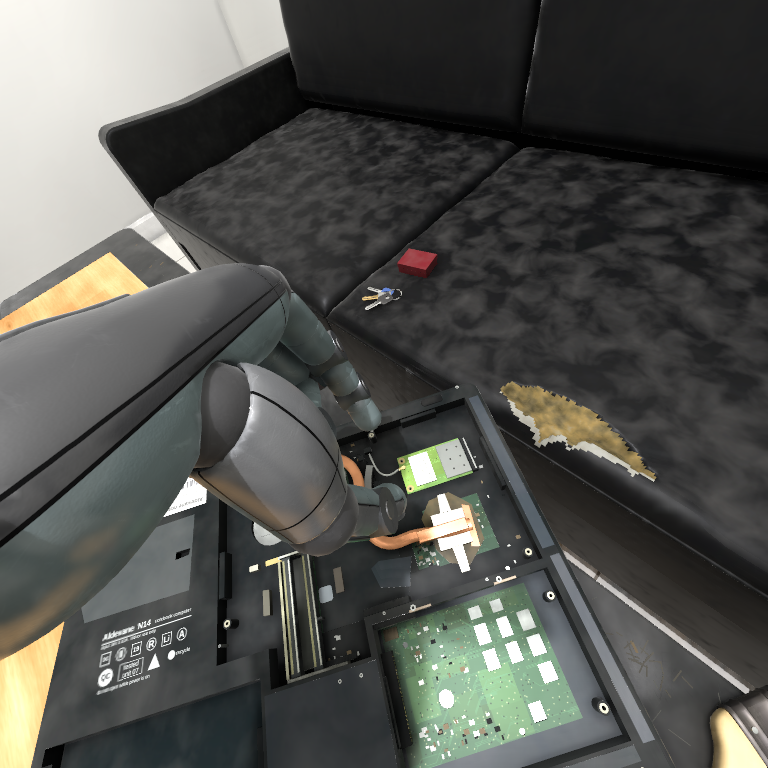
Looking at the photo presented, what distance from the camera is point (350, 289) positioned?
678 mm

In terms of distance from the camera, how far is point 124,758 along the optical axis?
216mm

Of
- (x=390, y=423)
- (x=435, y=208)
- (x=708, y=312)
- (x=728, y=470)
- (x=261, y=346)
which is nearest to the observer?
(x=261, y=346)

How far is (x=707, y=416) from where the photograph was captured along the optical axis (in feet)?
1.328

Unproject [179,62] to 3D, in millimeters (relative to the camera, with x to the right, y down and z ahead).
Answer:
(-837, -1316, 1474)

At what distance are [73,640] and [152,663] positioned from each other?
0.222ft

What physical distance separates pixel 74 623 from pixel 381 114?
139.9 centimetres

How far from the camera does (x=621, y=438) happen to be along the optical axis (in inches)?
16.22

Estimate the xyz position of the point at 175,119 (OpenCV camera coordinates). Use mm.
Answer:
(-582, -738, 1006)

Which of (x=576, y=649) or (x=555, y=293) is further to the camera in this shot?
(x=555, y=293)

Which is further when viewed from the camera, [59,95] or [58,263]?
[58,263]

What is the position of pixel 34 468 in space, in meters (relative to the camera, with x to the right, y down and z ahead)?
(-0.048, 0.012, 0.049)

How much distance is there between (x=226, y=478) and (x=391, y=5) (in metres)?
1.131

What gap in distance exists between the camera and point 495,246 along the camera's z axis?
639 mm

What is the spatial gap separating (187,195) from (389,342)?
2.771 feet

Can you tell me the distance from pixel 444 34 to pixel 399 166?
259 millimetres

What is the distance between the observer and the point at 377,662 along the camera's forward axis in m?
0.208

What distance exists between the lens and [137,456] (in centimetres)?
6.1

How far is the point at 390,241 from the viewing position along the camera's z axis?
718 mm

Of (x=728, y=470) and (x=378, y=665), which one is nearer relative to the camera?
(x=378, y=665)

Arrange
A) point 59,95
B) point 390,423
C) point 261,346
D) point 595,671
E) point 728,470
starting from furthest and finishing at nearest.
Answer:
point 59,95, point 728,470, point 390,423, point 595,671, point 261,346

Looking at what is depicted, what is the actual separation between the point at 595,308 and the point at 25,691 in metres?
0.707

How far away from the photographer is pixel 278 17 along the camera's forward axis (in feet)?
4.300
